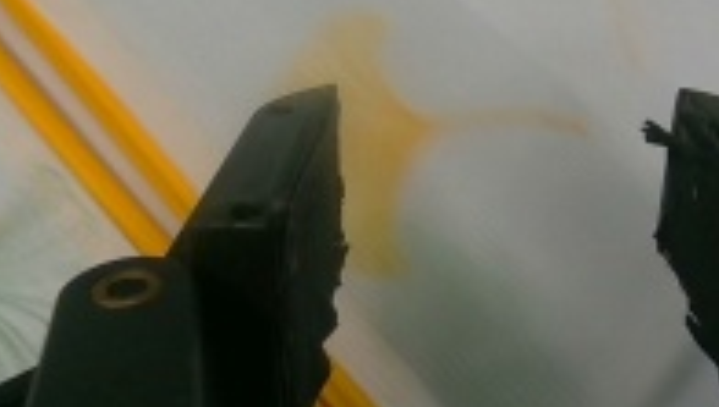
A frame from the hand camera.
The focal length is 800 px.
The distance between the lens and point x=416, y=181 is 16.0 centimetres.
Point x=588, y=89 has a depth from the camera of 16.6 centimetres.
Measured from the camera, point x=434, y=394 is 14.6 centimetres away.
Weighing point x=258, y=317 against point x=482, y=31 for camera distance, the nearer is point x=258, y=317.
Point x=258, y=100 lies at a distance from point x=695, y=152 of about 9.9 centimetres.
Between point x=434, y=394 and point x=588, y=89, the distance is 7.1 centimetres.
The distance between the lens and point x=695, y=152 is 9.1 centimetres.
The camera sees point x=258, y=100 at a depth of 16.8 centimetres.
